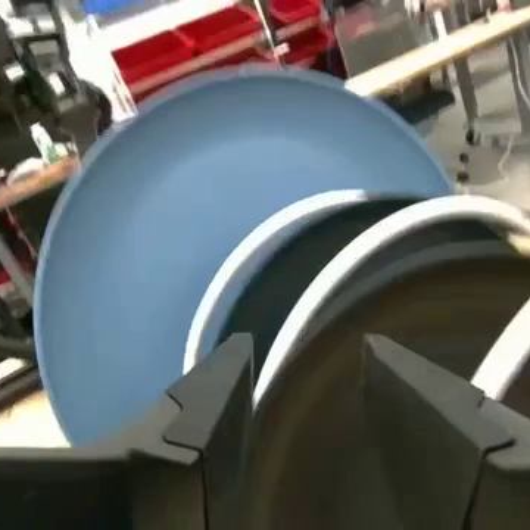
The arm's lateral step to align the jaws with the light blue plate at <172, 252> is 5.8cm left.
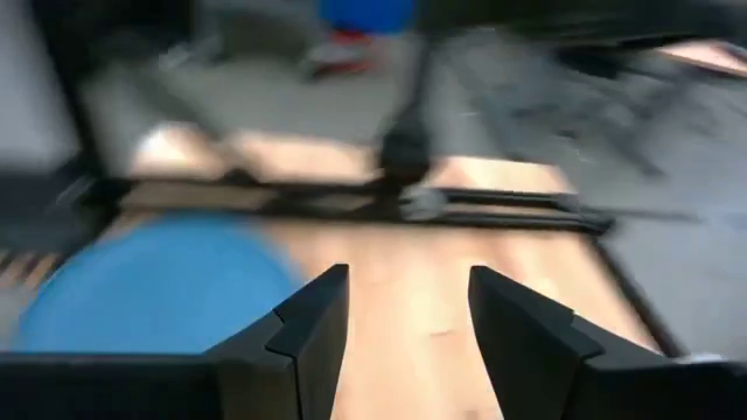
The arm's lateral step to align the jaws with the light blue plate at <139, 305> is 25.5cm left.
